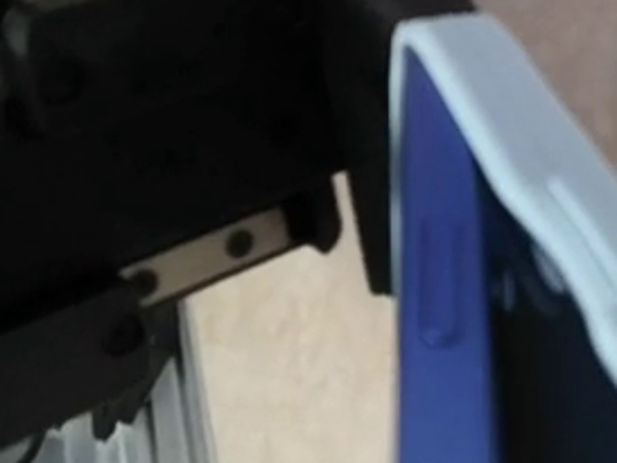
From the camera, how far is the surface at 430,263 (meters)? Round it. Roughly 0.10 m.
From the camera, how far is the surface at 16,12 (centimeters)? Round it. Roughly 17 cm.
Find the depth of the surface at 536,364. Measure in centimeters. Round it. Roughly 10 cm.
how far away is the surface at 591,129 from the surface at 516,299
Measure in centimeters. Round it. Roughly 17 cm.
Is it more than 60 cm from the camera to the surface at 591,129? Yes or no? No.
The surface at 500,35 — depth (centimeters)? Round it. Roughly 13 cm.
